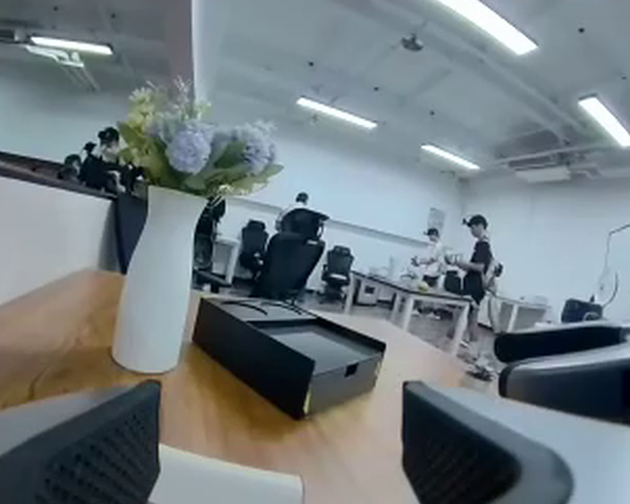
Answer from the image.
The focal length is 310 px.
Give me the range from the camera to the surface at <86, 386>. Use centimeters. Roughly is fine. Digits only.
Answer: 28
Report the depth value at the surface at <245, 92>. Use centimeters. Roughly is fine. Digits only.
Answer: 477
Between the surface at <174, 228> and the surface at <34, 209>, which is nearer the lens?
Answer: surface at <174, 228>
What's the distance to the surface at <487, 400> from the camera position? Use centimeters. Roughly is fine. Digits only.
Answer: 7
